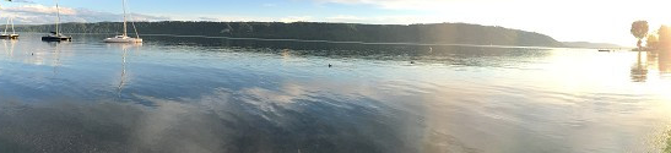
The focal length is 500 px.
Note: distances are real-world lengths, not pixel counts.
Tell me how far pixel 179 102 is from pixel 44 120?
7.68 m

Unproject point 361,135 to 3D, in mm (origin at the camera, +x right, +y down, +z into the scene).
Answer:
(1205, 2403, 20676)

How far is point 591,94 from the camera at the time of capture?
112 feet

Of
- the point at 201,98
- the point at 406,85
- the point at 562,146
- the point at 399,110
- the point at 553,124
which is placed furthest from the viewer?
the point at 406,85

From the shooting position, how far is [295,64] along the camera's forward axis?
6914 cm

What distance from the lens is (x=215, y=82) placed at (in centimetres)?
4298

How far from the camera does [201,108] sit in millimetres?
28487

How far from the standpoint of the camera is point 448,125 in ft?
73.8

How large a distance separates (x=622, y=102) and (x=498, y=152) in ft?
57.7

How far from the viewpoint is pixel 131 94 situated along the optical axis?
1347 inches

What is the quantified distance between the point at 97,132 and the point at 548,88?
3198cm

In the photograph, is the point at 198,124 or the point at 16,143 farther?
the point at 198,124

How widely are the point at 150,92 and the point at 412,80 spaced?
872 inches

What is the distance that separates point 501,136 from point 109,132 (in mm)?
15557

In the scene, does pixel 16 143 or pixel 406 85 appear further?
pixel 406 85

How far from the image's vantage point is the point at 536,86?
41.4 m

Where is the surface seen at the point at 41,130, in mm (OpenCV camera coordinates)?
(-11413, 2138, 22171)

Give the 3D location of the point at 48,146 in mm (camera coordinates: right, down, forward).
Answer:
(-9662, 2408, 19225)

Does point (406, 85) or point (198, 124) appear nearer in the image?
point (198, 124)

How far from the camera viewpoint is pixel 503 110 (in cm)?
2689

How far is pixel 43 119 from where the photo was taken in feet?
81.3

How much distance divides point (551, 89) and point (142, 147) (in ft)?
101

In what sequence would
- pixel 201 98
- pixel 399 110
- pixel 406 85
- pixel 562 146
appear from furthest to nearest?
pixel 406 85 → pixel 201 98 → pixel 399 110 → pixel 562 146
